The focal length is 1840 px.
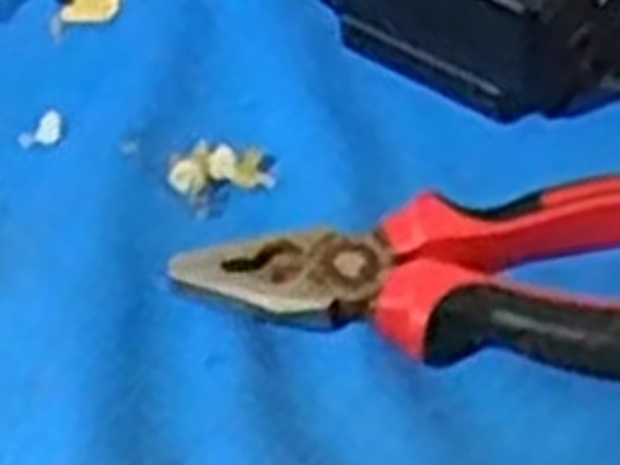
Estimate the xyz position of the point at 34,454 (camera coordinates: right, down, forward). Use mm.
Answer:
(-67, 54, 453)

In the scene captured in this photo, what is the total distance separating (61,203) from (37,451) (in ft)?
0.262

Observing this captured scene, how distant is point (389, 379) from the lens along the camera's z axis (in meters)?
0.456

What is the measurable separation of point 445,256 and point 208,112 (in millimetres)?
95

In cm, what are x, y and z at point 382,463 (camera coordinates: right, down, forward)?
(1.7, 5.5, 44.1)

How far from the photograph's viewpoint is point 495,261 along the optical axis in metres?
0.470

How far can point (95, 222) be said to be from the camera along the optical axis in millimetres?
498

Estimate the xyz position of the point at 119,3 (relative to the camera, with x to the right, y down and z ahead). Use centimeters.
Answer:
(-5.8, -6.9, 55.5)

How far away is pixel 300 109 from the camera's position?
519mm

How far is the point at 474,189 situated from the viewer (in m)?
0.506

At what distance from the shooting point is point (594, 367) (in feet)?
1.478

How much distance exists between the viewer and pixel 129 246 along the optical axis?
1.610ft

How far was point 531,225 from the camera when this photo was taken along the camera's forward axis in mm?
468

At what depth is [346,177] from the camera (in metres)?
0.502

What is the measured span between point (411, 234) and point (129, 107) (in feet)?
0.338
